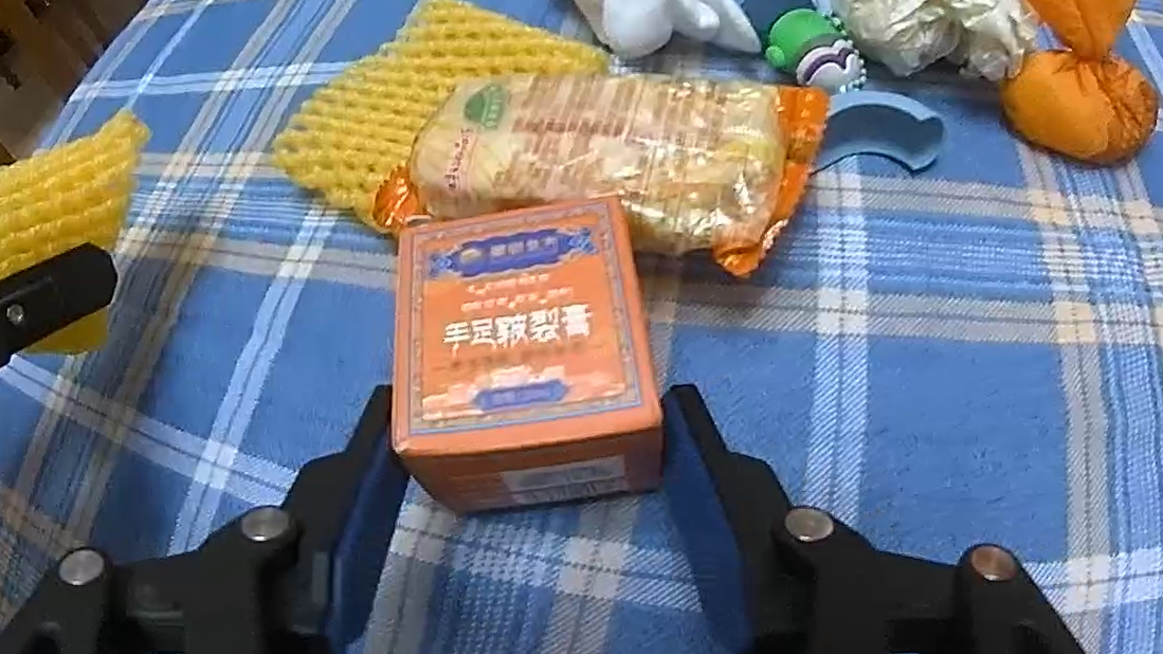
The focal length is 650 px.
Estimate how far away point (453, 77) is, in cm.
20.3
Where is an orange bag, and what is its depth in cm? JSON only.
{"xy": [1079, 125], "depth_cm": 13.8}
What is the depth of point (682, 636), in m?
0.112
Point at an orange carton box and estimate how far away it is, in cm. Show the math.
Position in the image: (527, 397)
Edges: (395, 373), (647, 340)
Apparent size = sqrt((647 - 395)^2 + (373 - 340)^2) = 254 px
Actual size ≈ 4.4 cm
Distance from the camera = focal length * actual size / apparent size = 650 * 4.4 / 254 = 11.3 cm
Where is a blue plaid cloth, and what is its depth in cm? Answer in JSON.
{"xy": [1050, 359], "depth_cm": 12.1}
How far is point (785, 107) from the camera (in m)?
0.142
